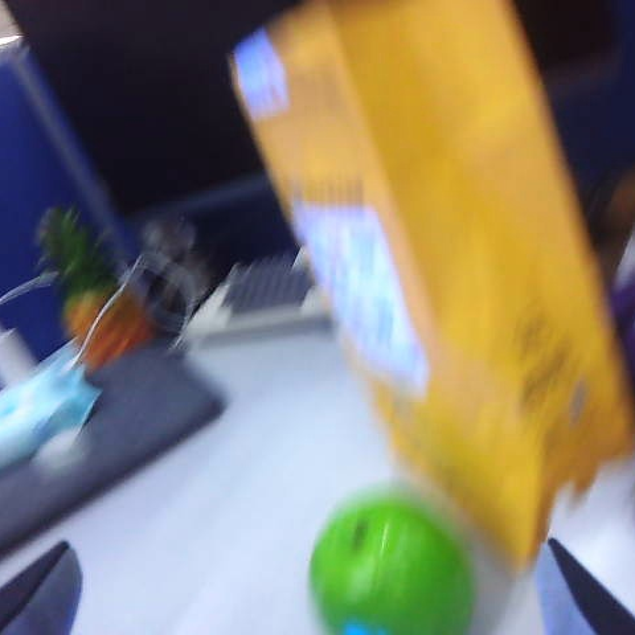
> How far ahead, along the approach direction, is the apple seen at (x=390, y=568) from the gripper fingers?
I'd say 11.4 cm.
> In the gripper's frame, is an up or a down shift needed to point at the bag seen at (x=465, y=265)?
You'd move down.
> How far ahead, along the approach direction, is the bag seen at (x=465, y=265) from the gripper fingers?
I'd say 18.4 cm.
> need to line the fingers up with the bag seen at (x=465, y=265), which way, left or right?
Looks like right.
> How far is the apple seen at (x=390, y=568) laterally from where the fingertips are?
Approximately 1.9 cm right.
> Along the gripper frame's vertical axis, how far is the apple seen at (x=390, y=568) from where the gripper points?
Shift 16.2 cm down.
